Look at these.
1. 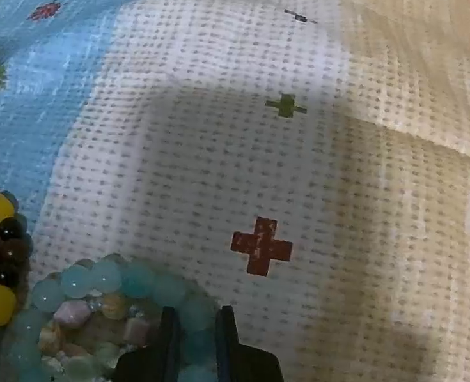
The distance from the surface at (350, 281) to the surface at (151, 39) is 135 millimetres.
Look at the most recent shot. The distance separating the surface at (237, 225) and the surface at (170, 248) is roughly 24 millimetres.
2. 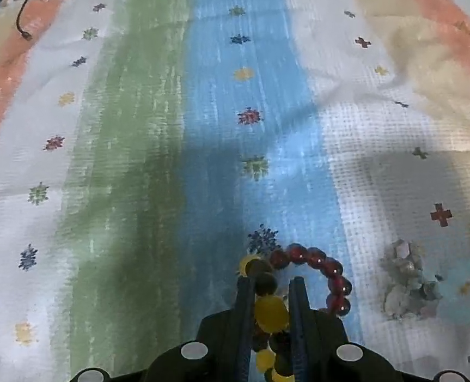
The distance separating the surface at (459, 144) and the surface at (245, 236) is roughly 215 millimetres.
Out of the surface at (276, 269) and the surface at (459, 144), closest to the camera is the surface at (276, 269).
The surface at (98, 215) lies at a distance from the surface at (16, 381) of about 149 millimetres.
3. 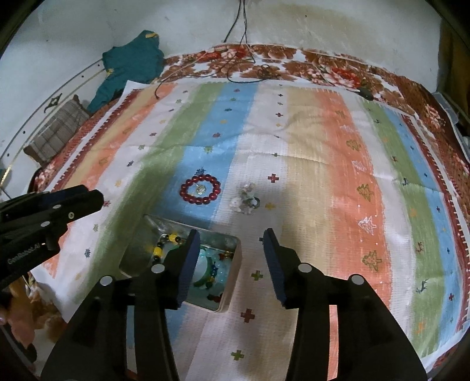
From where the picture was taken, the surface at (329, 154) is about 341 millimetres away.
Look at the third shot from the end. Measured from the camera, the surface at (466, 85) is 169 millimetres away.
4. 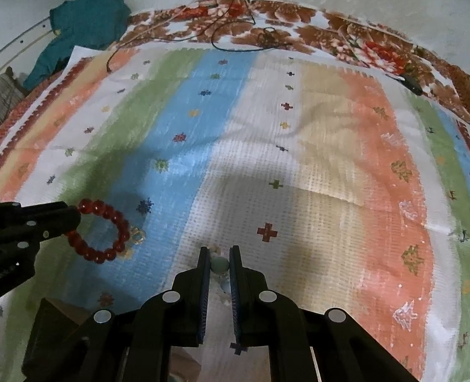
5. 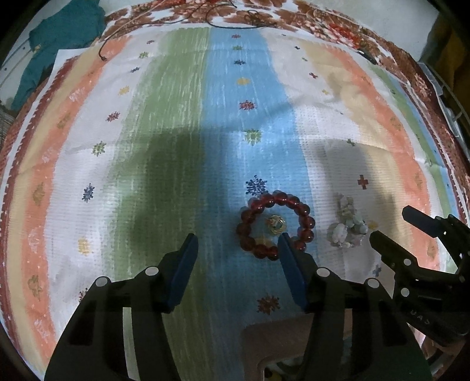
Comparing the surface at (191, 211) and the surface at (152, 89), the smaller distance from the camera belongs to the surface at (191, 211).
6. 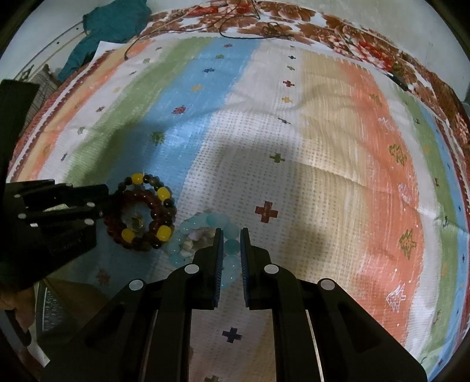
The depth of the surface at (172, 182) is 179 millimetres.
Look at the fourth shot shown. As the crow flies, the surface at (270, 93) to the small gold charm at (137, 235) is 307 millimetres.
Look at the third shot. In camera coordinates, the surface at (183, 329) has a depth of 182 millimetres.
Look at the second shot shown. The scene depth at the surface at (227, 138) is 278 millimetres.
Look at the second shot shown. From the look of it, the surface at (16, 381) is 181 millimetres from the camera.
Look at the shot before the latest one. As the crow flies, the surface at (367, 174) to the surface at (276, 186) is 137 millimetres.
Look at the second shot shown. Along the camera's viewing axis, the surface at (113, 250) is 231 millimetres out.
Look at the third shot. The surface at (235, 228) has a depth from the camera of 279 millimetres.
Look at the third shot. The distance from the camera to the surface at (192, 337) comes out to 174 millimetres.
